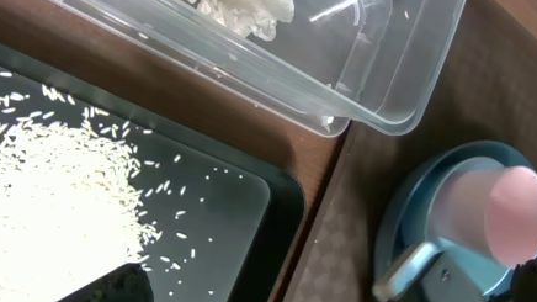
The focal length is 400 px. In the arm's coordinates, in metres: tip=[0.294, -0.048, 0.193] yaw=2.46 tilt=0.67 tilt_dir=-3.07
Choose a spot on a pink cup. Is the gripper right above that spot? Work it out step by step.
Pink cup: pixel (489, 206)
Spot straight below the gripper: (177, 185)
Error right in the picture ≈ 0.191 m
Error up in the picture ≈ -0.014 m
Picture right, in the arm's axes = (cos(yaw), sin(yaw)) = (cos(2.46), sin(2.46)) = (-0.777, 0.630)
Picture up, in the arm's axes = (-sin(yaw), cos(yaw)) = (-0.630, -0.777)
Move = error right * picture right + error up * picture up = 0.191 * (-0.777, 0.630) + (-0.014) * (-0.630, -0.777) = (-0.140, 0.131) m
New position = tip + move = (0.294, -0.048) + (-0.140, 0.131) = (0.154, 0.083) m
Length of the move = sqrt((-0.140)^2 + 0.131^2) = 0.192 m
Lined up (within 0.02 m)? 0.192 >= 0.02, so no
